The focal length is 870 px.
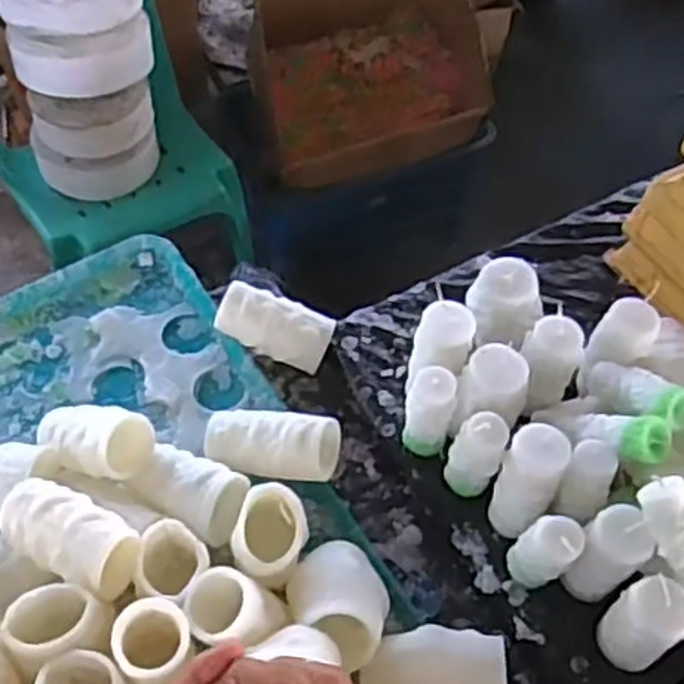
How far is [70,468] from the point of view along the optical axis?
0.766 meters

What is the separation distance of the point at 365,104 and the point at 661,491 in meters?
1.270

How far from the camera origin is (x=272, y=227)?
1685 millimetres

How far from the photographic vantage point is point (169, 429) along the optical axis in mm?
865

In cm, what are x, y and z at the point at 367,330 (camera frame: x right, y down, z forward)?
(2.5, -1.2, 88.5)

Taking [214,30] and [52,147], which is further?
[214,30]

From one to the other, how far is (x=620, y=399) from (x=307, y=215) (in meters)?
1.010

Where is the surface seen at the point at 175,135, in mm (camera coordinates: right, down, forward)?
(-293, -362, 1524)

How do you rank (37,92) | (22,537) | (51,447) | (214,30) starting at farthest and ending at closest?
1. (214,30)
2. (37,92)
3. (51,447)
4. (22,537)

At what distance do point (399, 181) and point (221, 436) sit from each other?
1015 millimetres

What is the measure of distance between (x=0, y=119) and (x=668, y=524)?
1610 millimetres

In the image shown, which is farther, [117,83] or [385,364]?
[117,83]

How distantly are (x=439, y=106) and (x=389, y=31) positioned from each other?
192 mm

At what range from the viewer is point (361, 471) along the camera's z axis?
2.795ft

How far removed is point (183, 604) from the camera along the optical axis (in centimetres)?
67.1

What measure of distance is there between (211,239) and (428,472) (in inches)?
42.98

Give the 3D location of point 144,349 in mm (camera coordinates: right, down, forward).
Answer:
(-210, 8, 916)

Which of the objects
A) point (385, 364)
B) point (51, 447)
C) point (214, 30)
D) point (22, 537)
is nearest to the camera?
point (22, 537)

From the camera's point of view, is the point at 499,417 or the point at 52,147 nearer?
the point at 499,417

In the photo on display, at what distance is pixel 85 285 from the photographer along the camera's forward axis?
0.951 m

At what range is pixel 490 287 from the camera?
0.823m

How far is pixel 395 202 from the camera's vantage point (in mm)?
1735

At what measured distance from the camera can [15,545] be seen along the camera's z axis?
706 mm
